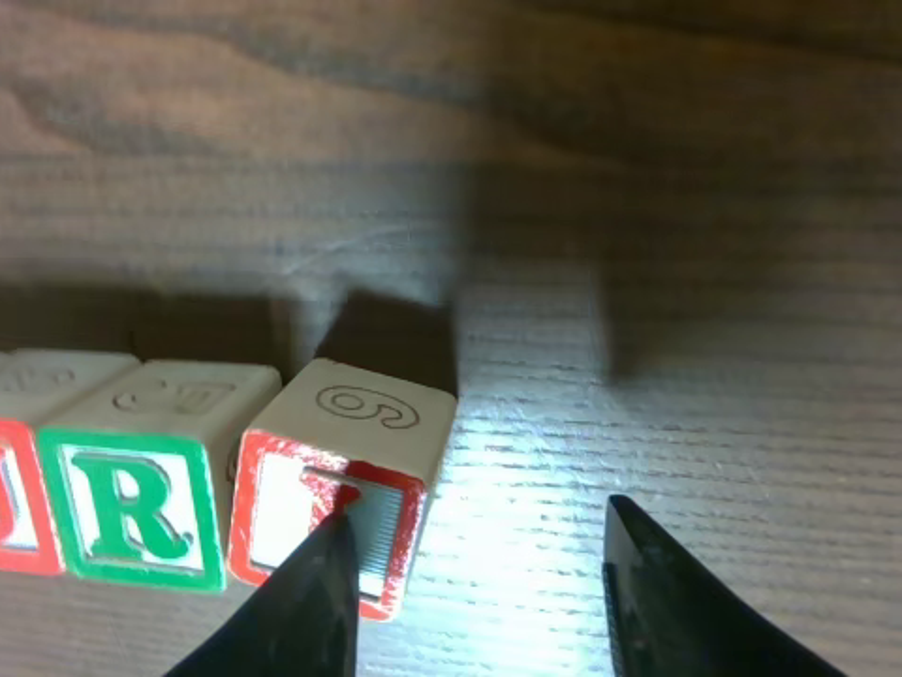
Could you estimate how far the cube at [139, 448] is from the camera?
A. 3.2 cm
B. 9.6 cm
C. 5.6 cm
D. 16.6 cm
B.

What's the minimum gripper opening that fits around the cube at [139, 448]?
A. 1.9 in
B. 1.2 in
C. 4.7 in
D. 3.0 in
B.

